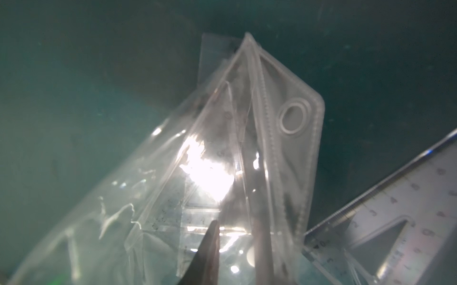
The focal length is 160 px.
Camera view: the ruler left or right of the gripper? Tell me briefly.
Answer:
Should be right.
